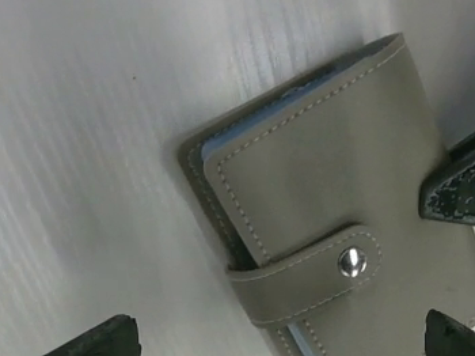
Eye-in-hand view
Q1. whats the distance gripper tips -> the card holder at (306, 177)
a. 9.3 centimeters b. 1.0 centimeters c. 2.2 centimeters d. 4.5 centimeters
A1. d. 4.5 centimeters

